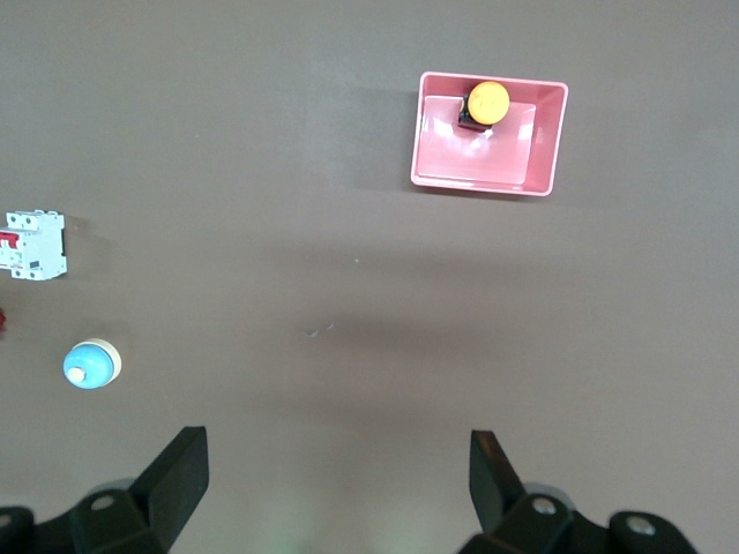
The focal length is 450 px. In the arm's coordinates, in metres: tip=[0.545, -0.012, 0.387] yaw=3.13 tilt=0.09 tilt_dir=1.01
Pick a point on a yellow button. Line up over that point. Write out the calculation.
Yellow button: pixel (487, 102)
Spot straight below the gripper: (376, 264)
Gap right in the picture ≈ 0.113 m
Gap up in the picture ≈ 0.173 m
Picture right, in the arm's axes = (cos(yaw), sin(yaw)) = (cos(3.13), sin(3.13)) = (-1.000, 0.012)
Picture up, in the arm's axes = (-sin(yaw), cos(yaw)) = (-0.012, -1.000)
Move = gap right × picture right + gap up × picture up = 0.113 × (-1.000, 0.012) + 0.173 × (-0.012, -1.000) = (-0.115, -0.172) m
New position = tip + move = (0.545, -0.012) + (-0.115, -0.172) = (0.430, -0.184) m
Length of the move = √((-0.115)² + (-0.172)²) = 0.207 m
Lined up to begin with (within 0.02 m)? 0.207 ≥ 0.02, so no
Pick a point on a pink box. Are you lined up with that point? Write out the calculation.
Pink box: pixel (479, 182)
Spot straight below the gripper: (376, 264)
Gap right in the picture ≈ 0.123 m
Gap up in the picture ≈ 0.097 m
Picture right, in the arm's axes = (cos(yaw), sin(yaw)) = (cos(3.13), sin(3.13)) = (-1.000, 0.012)
Picture up, in the arm's axes = (-sin(yaw), cos(yaw)) = (-0.012, -1.000)
Move = gap right × picture right + gap up × picture up = 0.123 × (-1.000, 0.012) + 0.097 × (-0.012, -1.000) = (-0.124, -0.096) m
New position = tip + move = (0.545, -0.012) + (-0.124, -0.096) = (0.421, -0.108) m
Length of the move = √((-0.124)² + (-0.096)²) = 0.157 m
Lined up (within 0.02 m)? 0.157 ≥ 0.02, so no
